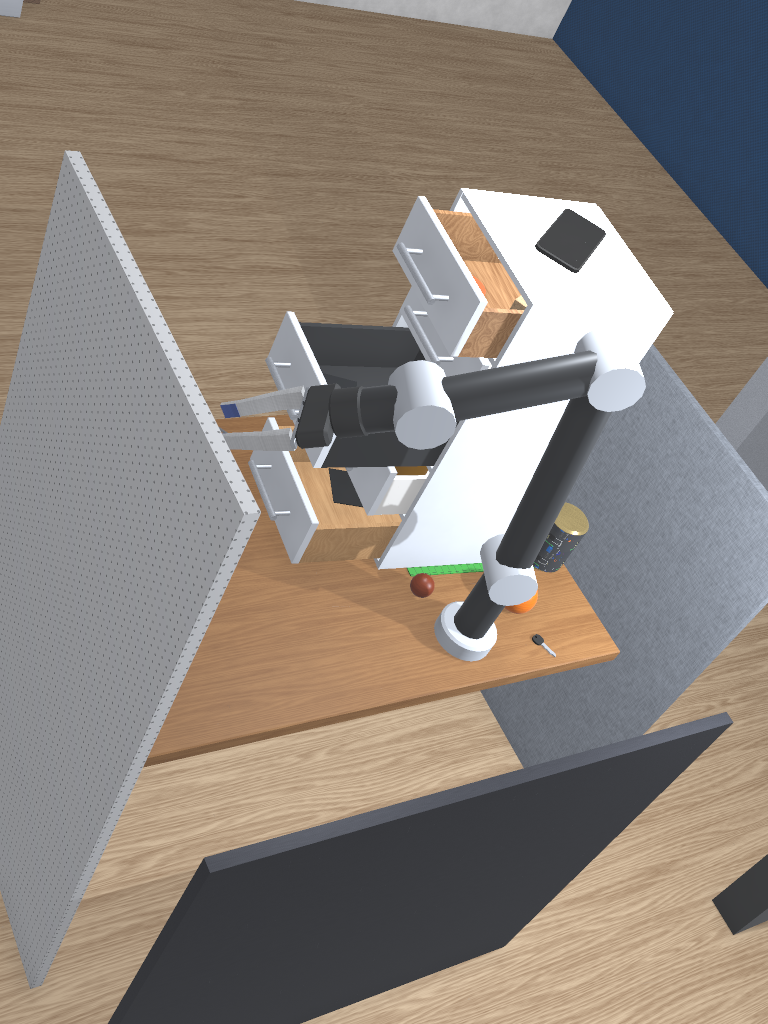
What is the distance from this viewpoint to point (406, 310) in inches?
72.92

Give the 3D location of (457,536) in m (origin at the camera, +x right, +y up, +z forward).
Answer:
(0.120, -0.040, 2.051)

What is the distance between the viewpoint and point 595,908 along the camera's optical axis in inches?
104.37

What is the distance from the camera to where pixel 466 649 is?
1958 millimetres

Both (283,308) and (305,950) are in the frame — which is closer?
(305,950)

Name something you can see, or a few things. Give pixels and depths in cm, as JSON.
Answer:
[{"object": "can", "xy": [562, 539], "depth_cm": 212.6}, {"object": "phone", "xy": [570, 240], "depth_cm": 180.4}]

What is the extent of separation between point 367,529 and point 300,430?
455mm

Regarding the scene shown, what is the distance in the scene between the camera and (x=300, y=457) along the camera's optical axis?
2.115m

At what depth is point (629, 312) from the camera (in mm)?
1753

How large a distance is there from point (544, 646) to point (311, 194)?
2.442 metres

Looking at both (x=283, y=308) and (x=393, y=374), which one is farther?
(x=283, y=308)

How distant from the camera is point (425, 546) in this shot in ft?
6.692

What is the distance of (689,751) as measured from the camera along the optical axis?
1.974m

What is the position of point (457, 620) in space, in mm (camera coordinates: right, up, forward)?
(115, -170, 1971)

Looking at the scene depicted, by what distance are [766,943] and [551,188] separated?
116.62 inches

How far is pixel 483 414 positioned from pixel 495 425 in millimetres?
298

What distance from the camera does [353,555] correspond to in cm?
201.3

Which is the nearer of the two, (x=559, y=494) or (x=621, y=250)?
(x=559, y=494)
